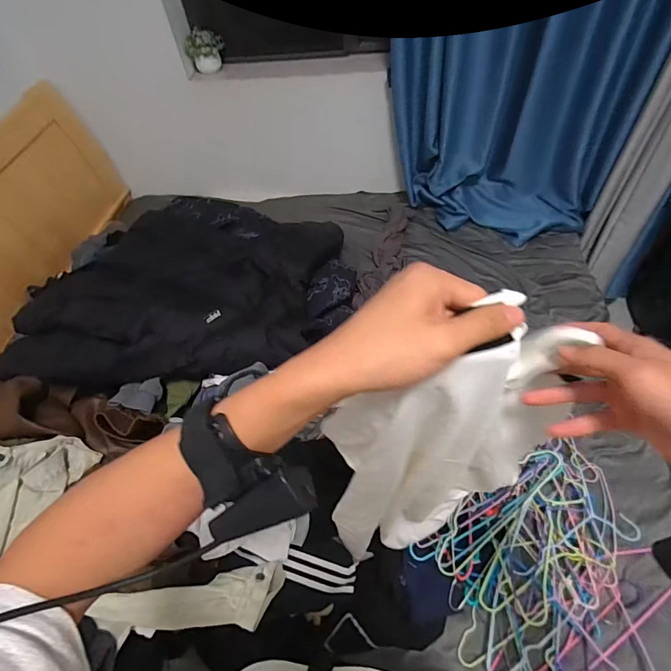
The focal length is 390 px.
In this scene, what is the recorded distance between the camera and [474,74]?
124.7cm

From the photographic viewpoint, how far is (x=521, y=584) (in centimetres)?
85.9

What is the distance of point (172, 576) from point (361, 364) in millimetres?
719

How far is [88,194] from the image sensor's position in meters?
1.63

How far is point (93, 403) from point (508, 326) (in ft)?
3.29

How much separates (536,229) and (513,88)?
49.6 cm

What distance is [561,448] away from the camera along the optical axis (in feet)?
3.38

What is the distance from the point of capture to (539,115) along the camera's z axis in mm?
1388

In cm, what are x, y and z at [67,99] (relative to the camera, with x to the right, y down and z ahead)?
(-103.3, -90.8, 149.6)

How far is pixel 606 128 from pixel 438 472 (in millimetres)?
1534

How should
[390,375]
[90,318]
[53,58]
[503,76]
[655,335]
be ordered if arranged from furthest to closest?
[655,335] > [53,58] > [503,76] > [90,318] > [390,375]

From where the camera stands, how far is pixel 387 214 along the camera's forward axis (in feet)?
5.29

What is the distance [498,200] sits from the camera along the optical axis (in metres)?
1.64

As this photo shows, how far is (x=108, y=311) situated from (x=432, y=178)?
1.25 meters

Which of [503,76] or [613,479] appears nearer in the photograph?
[613,479]

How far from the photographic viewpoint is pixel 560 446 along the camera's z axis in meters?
1.03

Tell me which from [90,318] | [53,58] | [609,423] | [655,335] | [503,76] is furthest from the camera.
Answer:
[655,335]

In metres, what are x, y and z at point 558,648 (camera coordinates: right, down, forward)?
(0.457, 0.642, 0.796)

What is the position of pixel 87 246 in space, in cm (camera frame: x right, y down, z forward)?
(-96.4, -34.7, 150.8)

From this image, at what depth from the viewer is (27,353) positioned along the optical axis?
0.99 m

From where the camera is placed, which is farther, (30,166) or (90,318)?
(30,166)

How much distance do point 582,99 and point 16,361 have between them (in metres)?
1.89

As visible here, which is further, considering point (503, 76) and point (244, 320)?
point (503, 76)
